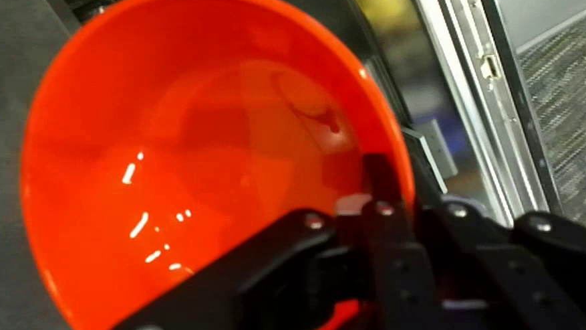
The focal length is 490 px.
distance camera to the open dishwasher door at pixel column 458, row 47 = 0.55 m
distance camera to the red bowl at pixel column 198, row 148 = 0.20 m
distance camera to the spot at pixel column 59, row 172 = 0.19 m
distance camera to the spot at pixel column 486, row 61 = 0.56 m
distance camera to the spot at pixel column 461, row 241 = 0.11 m
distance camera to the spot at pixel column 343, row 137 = 0.18 m
